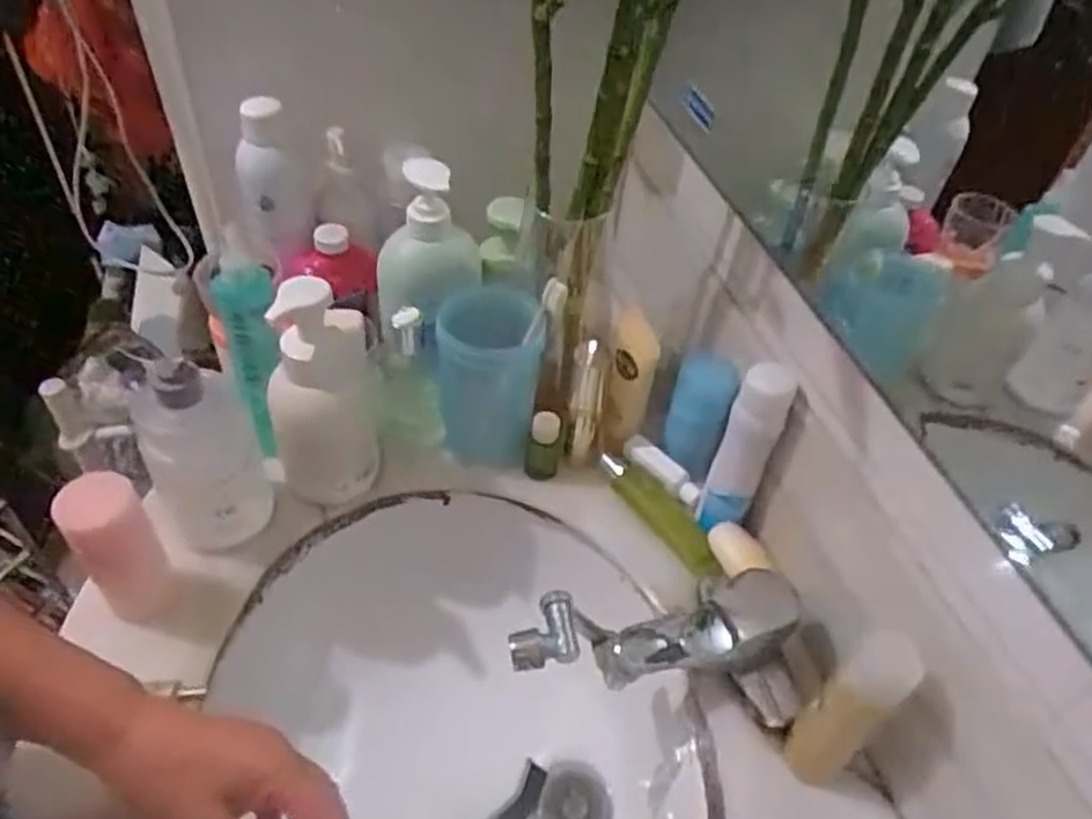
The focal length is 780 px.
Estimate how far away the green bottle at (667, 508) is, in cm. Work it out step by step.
Endpoints: (606, 454), (719, 574)
True size ≈ 13.5 cm
Size in pixels = √((719 - 606)² + (574 - 454)²) = 165 px
Depth = focal length · true size / size in pixels = 780 · 13.5 / 165 = 63.8 cm
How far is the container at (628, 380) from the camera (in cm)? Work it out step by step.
Endpoints: (633, 305), (619, 455)
True size ≈ 12.3 cm
Size in pixels = √((633 - 619)² + (455 - 305)²) = 151 px
Depth = focal length · true size / size in pixels = 780 · 12.3 / 151 = 63.5 cm
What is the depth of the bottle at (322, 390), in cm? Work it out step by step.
Endpoints: (320, 278), (324, 506)
True size ≈ 17.2 cm
Size in pixels = √((324 - 320)² + (506 - 278)²) = 228 px
Depth = focal length · true size / size in pixels = 780 · 17.2 / 228 = 58.8 cm
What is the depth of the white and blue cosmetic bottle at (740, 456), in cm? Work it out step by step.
Endpoints: (767, 361), (707, 529)
True size ≈ 13.4 cm
Size in pixels = √((767 - 707)² + (529 - 361)²) = 178 px
Depth = focal length · true size / size in pixels = 780 · 13.4 / 178 = 58.7 cm
